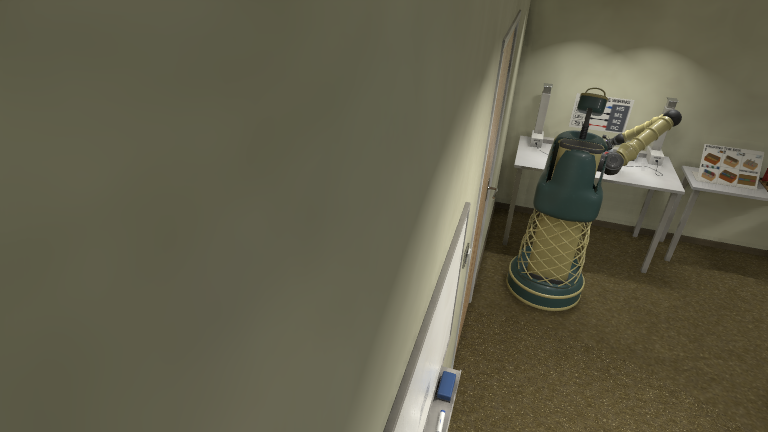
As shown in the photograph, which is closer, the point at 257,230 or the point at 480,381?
the point at 257,230

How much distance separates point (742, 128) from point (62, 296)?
15.770ft

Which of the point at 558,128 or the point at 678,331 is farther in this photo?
the point at 558,128

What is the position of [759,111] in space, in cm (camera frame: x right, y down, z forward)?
(295.8, -82.3, 375.1)

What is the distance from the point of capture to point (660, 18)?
3.654m

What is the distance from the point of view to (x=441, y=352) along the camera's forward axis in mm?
1686

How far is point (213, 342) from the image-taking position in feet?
0.867

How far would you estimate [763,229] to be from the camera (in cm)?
417.2

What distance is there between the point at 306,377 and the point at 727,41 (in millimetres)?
4391

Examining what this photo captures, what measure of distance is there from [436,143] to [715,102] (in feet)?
13.128

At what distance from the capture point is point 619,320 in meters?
3.494

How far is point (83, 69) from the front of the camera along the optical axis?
0.157 metres

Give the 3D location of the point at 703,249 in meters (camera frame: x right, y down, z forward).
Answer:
(2.907, 0.305, 4.334)

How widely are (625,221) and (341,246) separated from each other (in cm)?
469.4

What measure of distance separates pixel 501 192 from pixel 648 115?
1432 mm

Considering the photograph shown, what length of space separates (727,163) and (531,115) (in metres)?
1.571

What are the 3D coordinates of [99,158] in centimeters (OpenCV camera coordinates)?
(-10.1, -2.0, 16.9)

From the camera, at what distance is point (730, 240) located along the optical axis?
430.5 cm

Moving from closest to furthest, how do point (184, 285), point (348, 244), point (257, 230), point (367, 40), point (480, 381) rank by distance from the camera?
point (184, 285) < point (257, 230) < point (367, 40) < point (348, 244) < point (480, 381)

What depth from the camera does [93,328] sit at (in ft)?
0.595

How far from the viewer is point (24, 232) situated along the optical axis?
14.8 centimetres

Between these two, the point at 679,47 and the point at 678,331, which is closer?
the point at 678,331

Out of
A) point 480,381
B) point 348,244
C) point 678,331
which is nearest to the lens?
point 348,244
